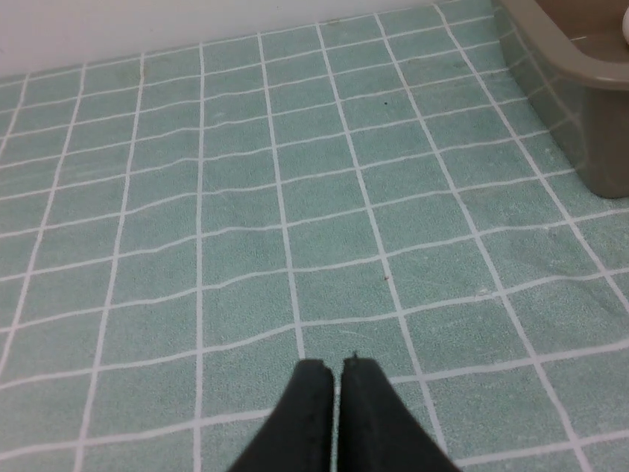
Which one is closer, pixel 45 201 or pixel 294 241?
pixel 294 241

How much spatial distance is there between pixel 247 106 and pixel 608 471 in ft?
1.073

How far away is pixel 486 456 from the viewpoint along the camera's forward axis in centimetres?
24.8

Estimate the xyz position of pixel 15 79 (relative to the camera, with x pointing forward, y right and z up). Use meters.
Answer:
(0.559, -0.245, 0.128)

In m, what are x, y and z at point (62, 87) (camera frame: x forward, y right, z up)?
(0.533, -0.197, 0.116)

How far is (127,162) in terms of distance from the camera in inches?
17.22

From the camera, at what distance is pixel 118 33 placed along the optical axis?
0.552 m

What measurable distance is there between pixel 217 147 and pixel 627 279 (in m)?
0.255

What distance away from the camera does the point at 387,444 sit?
0.281 ft

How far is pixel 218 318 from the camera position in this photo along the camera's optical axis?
320 millimetres

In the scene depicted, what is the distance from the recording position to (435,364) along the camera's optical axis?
11.10 inches

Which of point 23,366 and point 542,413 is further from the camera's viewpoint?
point 23,366

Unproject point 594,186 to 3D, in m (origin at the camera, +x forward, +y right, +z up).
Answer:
(0.340, 0.142, 0.025)

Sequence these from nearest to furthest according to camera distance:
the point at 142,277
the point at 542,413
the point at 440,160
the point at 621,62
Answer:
the point at 542,413 → the point at 142,277 → the point at 440,160 → the point at 621,62

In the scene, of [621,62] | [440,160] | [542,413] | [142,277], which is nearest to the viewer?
[542,413]

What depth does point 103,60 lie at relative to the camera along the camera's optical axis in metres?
0.559

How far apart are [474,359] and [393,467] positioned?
0.689 ft

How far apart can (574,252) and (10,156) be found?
0.369 meters

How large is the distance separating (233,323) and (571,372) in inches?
5.89

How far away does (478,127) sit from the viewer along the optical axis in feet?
1.344

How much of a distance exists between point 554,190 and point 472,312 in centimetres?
9.8

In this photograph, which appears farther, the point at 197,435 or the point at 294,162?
the point at 294,162

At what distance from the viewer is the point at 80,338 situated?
0.325m
